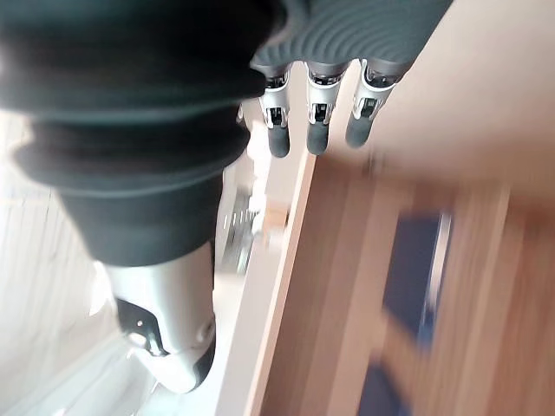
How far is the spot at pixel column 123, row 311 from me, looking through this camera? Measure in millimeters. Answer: About 75 millimeters
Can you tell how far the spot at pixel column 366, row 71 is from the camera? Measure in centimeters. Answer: About 12.5 centimeters
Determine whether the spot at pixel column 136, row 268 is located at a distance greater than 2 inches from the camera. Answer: Yes
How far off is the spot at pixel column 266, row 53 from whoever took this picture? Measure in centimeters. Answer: About 8.0 centimeters
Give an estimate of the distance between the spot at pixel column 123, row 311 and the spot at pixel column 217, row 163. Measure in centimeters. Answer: About 4.9 centimeters
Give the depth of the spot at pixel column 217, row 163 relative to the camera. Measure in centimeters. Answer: About 6.1 centimeters
